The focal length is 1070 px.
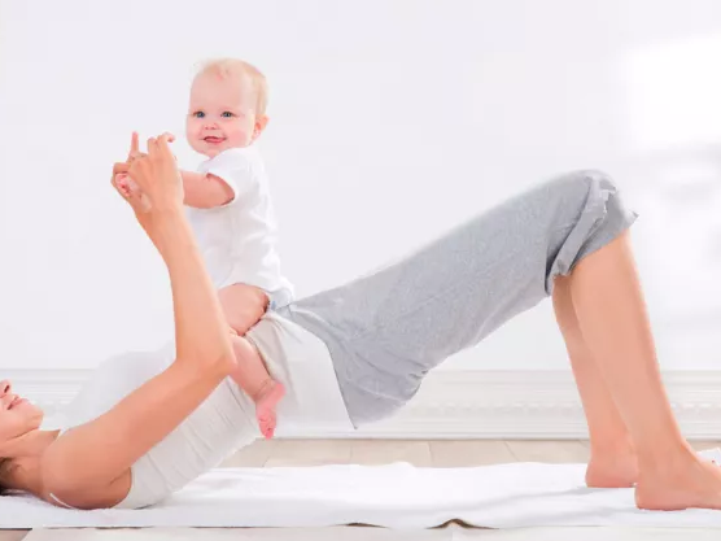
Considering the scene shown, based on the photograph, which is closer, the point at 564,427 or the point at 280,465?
the point at 280,465

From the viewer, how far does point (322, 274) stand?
4.16 m

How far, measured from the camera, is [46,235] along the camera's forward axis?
417 cm

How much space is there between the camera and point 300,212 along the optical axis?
4.17 m

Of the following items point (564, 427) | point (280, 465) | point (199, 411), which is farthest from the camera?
point (564, 427)

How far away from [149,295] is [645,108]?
2.05 meters

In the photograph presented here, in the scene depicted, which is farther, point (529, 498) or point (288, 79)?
point (288, 79)

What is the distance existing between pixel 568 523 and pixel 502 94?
245 cm

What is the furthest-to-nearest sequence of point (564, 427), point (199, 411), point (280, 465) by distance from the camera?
point (564, 427) > point (280, 465) > point (199, 411)

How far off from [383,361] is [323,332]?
0.13 metres

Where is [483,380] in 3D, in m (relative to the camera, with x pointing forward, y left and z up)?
(4.14, -0.47, -0.42)

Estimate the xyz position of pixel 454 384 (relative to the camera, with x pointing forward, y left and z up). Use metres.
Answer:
(4.15, -0.36, -0.44)

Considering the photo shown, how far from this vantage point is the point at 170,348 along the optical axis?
87.7 inches

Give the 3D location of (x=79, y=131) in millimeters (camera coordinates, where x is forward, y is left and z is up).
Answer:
(4189, 1110, 549)

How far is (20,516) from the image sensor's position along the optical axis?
2.08 m

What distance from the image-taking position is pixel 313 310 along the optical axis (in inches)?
86.7

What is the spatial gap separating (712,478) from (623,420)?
0.86 ft

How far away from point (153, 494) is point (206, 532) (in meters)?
0.25

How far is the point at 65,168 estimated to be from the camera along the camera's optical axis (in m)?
4.18

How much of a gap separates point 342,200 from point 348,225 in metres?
0.10

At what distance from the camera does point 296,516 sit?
212cm

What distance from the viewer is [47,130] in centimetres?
419

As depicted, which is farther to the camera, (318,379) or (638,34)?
(638,34)
